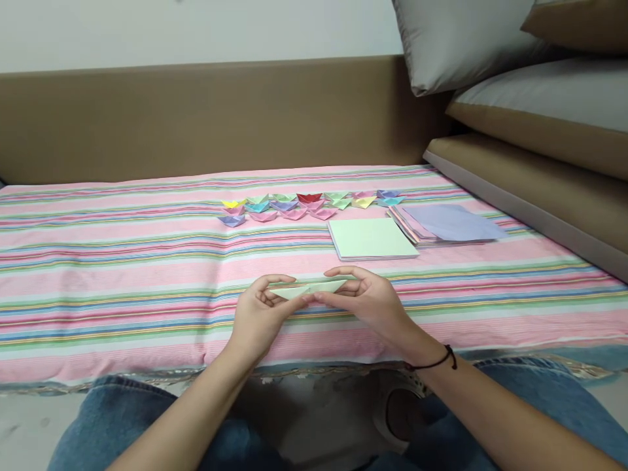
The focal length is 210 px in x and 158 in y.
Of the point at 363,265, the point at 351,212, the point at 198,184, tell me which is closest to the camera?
the point at 363,265

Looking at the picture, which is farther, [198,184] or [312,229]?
[198,184]

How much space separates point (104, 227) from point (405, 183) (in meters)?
0.805

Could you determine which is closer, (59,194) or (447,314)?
(447,314)

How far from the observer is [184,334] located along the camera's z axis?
0.283 metres

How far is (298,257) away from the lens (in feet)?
1.322

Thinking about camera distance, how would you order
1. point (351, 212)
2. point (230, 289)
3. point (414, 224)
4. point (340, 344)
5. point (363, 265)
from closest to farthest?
1. point (340, 344)
2. point (230, 289)
3. point (363, 265)
4. point (414, 224)
5. point (351, 212)

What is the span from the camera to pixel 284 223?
481mm

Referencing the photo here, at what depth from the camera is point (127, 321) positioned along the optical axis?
10.80 inches

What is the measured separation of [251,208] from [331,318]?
1.216 feet

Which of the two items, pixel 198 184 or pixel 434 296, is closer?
pixel 434 296

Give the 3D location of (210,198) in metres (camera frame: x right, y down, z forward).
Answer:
(-0.288, -0.137, 0.545)

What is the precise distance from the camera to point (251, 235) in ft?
1.450

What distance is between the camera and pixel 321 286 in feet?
0.859

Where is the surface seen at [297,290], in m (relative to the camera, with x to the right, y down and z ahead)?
(-0.021, 0.091, 0.260)

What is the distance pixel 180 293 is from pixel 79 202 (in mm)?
561

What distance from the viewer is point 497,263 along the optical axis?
16.92 inches

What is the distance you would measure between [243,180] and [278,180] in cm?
11.4

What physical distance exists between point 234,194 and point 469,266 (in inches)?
21.88

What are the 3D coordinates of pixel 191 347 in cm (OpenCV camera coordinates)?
(-17.4, 21.3, 27.4)

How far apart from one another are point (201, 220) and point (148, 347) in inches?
13.11

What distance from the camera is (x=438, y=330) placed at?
315 millimetres

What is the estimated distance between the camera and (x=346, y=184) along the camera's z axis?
0.614 metres
